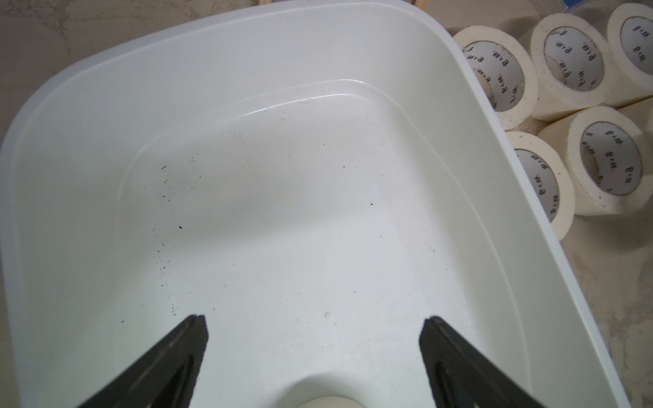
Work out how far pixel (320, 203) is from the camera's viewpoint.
234 mm or so.

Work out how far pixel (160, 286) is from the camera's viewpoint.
204 mm or so.

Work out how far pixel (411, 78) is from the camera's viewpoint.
214 mm or so.

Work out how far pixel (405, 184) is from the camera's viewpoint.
249 mm or so.

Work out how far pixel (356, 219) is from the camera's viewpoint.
237 mm or so.

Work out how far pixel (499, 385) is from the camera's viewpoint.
64 mm or so.

